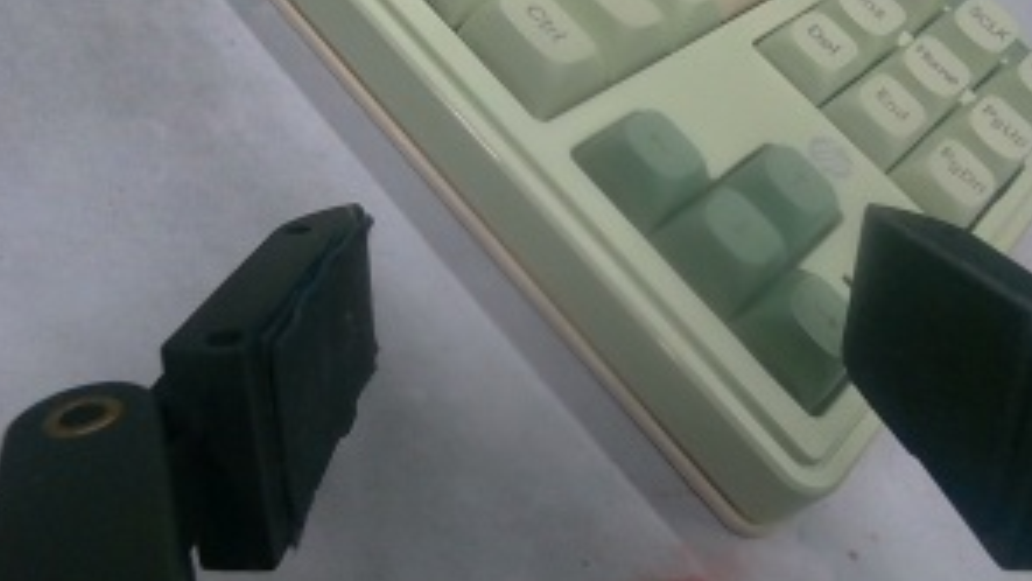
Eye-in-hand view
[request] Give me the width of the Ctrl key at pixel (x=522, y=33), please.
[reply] Around 2.2 cm
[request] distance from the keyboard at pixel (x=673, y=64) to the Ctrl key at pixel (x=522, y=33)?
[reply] Around 3.4 cm
